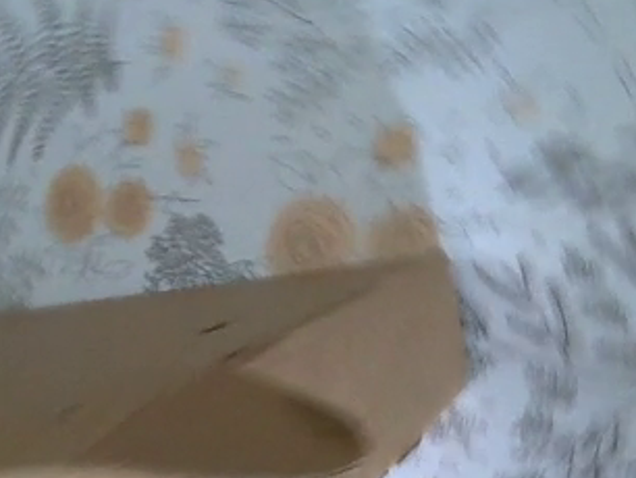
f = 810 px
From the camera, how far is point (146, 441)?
6.0 inches.
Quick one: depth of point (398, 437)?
9.5 inches.
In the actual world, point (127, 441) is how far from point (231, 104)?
9.4 inches.
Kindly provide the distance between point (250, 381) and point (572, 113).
6.8 inches.
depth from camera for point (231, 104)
14.6 inches.
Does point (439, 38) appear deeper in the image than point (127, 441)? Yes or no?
Yes.
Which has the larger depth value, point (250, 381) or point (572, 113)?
Point (572, 113).
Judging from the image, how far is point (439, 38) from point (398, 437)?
6.2 inches.
